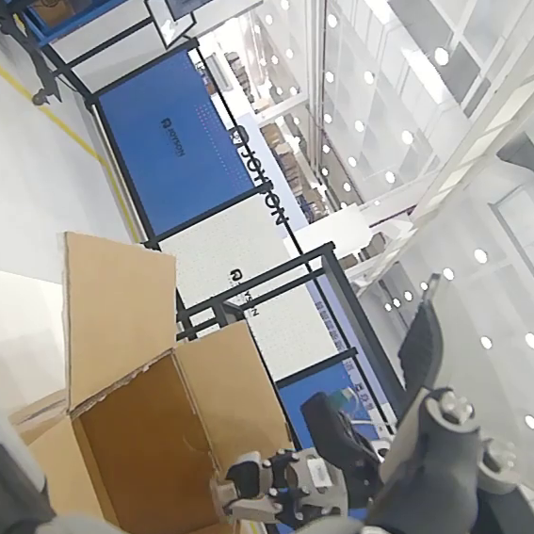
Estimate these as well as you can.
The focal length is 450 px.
I'm about to grab the blue sign at pixel 173,143. How wide is it? Measure in m. Answer in a sentence. Answer: The blue sign at pixel 173,143 is roughly 0.86 meters across.
please estimate depth for the blue sign at pixel 173,143
Measure in m. Answer in a sentence. Answer: The blue sign at pixel 173,143 has a depth from the camera of 3.65 meters.
